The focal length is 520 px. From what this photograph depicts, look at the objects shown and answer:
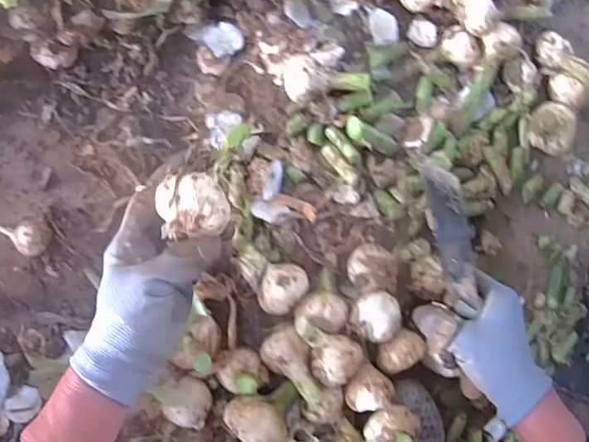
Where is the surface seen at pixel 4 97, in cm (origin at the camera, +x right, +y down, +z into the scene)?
(-32.2, -14.1, 49.9)

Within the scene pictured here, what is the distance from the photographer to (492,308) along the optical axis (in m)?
0.395

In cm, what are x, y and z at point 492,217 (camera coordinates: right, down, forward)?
(23.0, -0.2, 56.1)

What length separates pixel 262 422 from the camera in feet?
1.502

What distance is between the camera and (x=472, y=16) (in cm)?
50.7

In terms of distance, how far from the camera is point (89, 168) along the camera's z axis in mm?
503

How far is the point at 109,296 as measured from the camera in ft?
1.084

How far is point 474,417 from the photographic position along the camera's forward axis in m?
0.551

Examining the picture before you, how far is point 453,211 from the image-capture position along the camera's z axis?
36.8 cm

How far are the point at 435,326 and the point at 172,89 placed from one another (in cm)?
35.2

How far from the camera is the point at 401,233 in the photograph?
54.9cm

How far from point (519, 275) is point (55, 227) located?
528 mm

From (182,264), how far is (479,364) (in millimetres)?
247

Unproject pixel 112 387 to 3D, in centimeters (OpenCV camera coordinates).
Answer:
(-11.8, 11.4, 31.8)

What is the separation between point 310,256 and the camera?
525 mm
